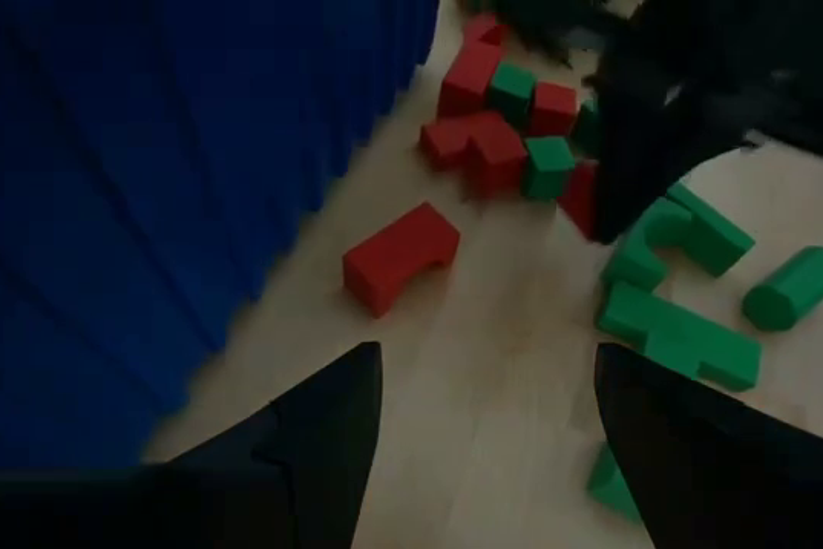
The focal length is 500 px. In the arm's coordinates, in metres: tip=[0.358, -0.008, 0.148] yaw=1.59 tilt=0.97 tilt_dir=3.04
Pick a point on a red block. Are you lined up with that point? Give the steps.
Red block: at (413, 246)
Spot straight below the gripper: (421, 502)
Error right in the image ≈ -0.013 m
Error up in the image ≈ 0.121 m
Image right, in the arm's axes = (cos(yaw), sin(yaw)) = (cos(1.59), sin(1.59)) = (-0.019, 1.000)
Image up, in the arm's axes = (-sin(yaw), cos(yaw)) = (-1.000, -0.019)
Move = error right × image right + error up × image up = -0.013 × (-0.019, 1.000) + 0.121 × (-1.000, -0.019) = (-0.121, -0.015) m
New position = tip + move = (0.358, -0.008) + (-0.121, -0.015) = (0.237, -0.023) m
Distance to move = √((-0.121)² + (-0.015)²) = 0.122 m
Lined up (within 0.02 m)? 0.122 ≥ 0.02, so no
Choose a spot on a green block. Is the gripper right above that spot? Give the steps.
Green block: at (780, 299)
Spot straight below the gripper: (421, 502)
Error right in the image ≈ 0.205 m
Error up in the image ≈ 0.109 m
Image right, in the arm's axes = (cos(yaw), sin(yaw)) = (cos(1.59), sin(1.59)) = (-0.019, 1.000)
Image up, in the arm's axes = (-sin(yaw), cos(yaw)) = (-1.000, -0.019)
Move = error right × image right + error up × image up = 0.205 × (-0.019, 1.000) + 0.109 × (-1.000, -0.019) = (-0.113, 0.203) m
New position = tip + move = (0.358, -0.008) + (-0.113, 0.203) = (0.245, 0.195) m
Distance to move = √((-0.113)² + 0.203²) = 0.232 m
Lined up (within 0.02 m)? 0.232 ≥ 0.02, so no
